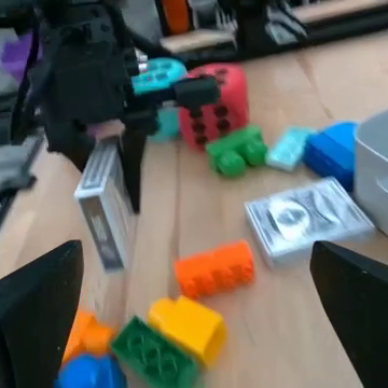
- How far to go forward till I'm level with the green brick at <235, 152> in cm?
- Around 28.9 cm to go.
- What direction, left or right, puts the gripper in line with the green brick at <235, 152>?
- Easy: right.
